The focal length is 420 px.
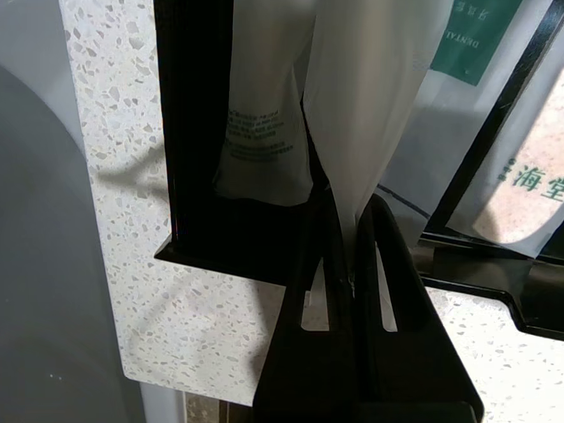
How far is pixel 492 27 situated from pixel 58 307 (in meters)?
1.187

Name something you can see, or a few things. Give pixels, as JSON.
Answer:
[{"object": "slim clear sachet", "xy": [362, 104]}]

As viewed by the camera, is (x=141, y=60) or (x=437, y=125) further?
(x=141, y=60)

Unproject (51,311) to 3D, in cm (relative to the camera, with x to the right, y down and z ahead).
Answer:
(-58.3, 25.4, 108.9)

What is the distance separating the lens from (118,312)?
25.5cm

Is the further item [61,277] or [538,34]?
[61,277]

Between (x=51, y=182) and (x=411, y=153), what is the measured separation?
906 mm

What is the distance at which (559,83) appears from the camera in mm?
127

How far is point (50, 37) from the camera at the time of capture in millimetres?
436

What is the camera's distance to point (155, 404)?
0.652 metres

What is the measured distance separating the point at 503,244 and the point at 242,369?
0.173 metres

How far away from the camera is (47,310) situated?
1.089 meters

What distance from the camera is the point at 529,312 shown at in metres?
0.135

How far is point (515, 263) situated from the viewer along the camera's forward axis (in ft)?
0.511

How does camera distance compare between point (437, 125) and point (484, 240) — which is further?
point (484, 240)

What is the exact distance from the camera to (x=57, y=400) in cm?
121.9

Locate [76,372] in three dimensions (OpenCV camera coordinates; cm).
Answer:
(-56.3, 44.5, 116.9)
